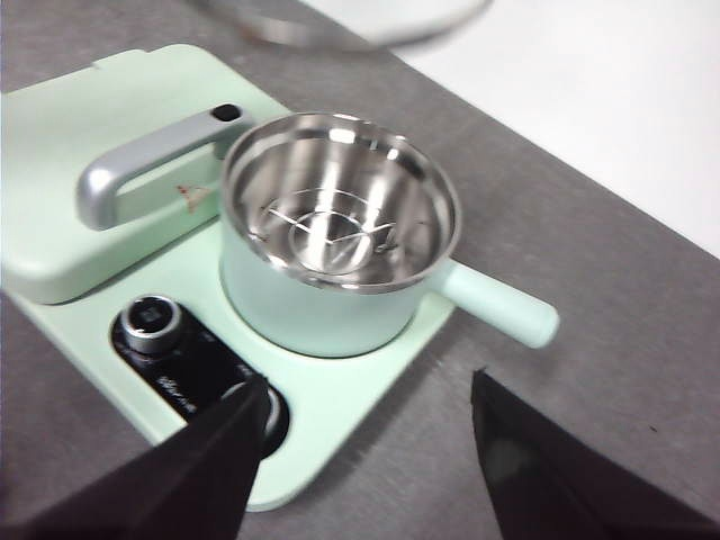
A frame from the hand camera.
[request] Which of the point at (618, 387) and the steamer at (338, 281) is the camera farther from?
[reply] The point at (618, 387)
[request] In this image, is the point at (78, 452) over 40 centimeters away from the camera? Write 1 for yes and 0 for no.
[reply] 0
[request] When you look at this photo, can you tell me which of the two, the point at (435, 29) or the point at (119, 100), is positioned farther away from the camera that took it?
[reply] The point at (435, 29)
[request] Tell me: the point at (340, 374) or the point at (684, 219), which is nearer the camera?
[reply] The point at (340, 374)
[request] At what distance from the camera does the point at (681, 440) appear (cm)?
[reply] 44 centimeters
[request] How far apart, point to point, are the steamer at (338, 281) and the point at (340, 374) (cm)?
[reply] 9 centimeters
